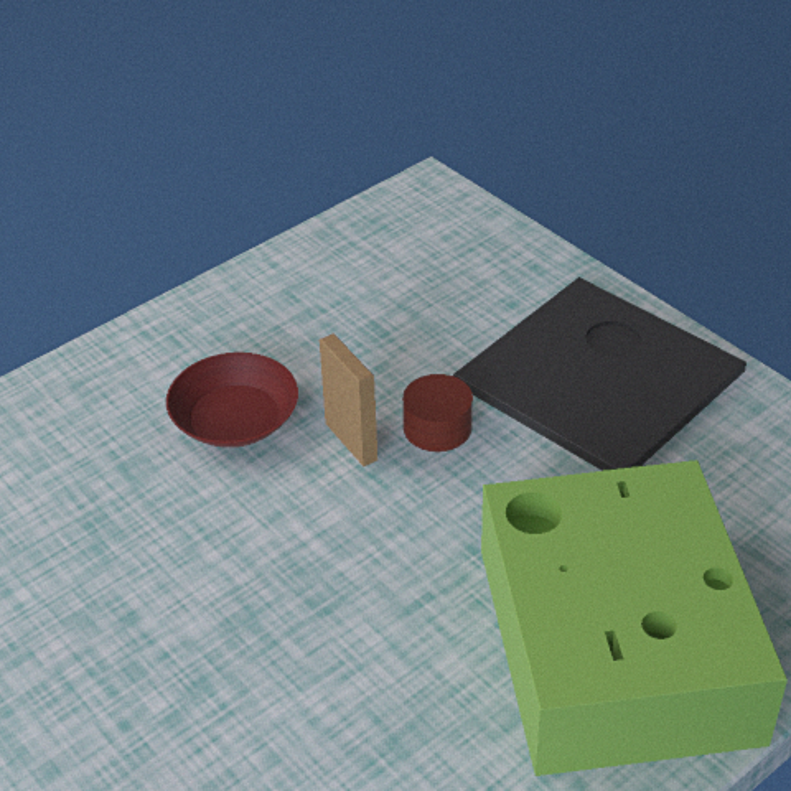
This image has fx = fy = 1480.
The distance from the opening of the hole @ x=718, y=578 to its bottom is 0.01m.
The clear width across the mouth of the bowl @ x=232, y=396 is 0.08m.
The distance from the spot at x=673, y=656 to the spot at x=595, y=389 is 0.25m.
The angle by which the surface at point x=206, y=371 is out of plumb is 36°.
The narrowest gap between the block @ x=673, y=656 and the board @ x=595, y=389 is 0.04m.
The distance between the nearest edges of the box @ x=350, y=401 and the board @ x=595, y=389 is 0.08m.
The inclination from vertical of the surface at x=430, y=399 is 90°.
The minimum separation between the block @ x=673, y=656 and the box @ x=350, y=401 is 0.10m.
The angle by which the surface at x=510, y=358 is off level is 0°.
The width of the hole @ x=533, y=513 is 0.03m.
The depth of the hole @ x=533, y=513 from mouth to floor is 0.02m.
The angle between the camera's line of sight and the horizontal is 43°.
